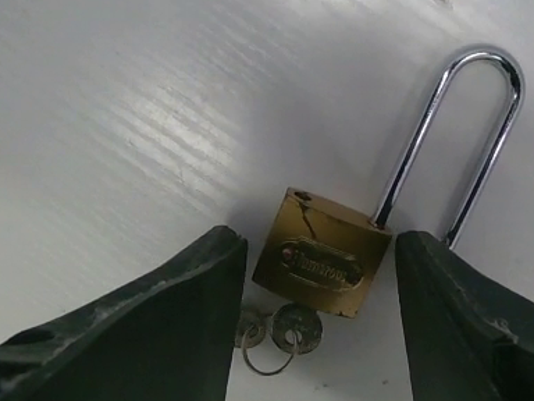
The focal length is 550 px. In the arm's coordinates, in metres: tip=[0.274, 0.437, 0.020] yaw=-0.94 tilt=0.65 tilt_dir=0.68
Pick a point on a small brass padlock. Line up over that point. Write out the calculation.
Small brass padlock: at (324, 249)
Going straight down, the gripper lands at: (319, 241)
Offset right in the image ≈ 0.001 m
Offset up in the image ≈ 0.000 m
Image right, in the arm's axes = (cos(yaw), sin(yaw)) = (cos(-0.94), sin(-0.94)) = (0.590, -0.808)
Image up, in the arm's axes = (-sin(yaw), cos(yaw)) = (0.808, 0.590)
Move = offset right × image right + offset up × image up = 0.001 × (0.590, -0.808) + 0.000 × (0.808, 0.590) = (0.001, -0.001) m
Target = tip + move = (0.274, 0.437) + (0.001, -0.001) = (0.275, 0.436) m
Distance to move = √(0.001² + (-0.001)²) = 0.001 m
Lined up before the move (within 0.02 m)? 0.001 < 0.02, so yes
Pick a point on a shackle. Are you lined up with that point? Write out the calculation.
Shackle: at (476, 54)
Going straight down, the gripper lands at: (319, 241)
Offset right in the image ≈ 0.040 m
Offset up in the image ≈ 0.050 m
Image right, in the arm's axes = (cos(yaw), sin(yaw)) = (cos(-0.94), sin(-0.94)) = (0.590, -0.808)
Image up, in the arm's axes = (-sin(yaw), cos(yaw)) = (0.808, 0.590)
Move = offset right × image right + offset up × image up = 0.040 × (0.590, -0.808) + 0.050 × (0.808, 0.590) = (0.064, -0.003) m
Target = tip + move = (0.274, 0.437) + (0.064, -0.003) = (0.338, 0.434) m
Distance to move = √(0.064² + (-0.003)²) = 0.064 m
Lined up (within 0.02 m)? 0.064 ≥ 0.02, so no
